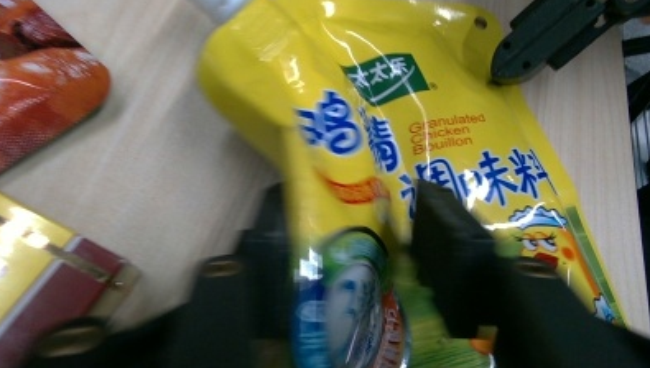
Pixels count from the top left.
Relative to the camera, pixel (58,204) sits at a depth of 10.0 cm.
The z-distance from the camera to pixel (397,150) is 10.3 cm.
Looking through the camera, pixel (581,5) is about 12.4 cm away.
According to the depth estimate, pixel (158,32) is 13.0 cm from the camera.
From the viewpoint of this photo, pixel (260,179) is 11.8 cm away.
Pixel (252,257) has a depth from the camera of 7.0 cm.
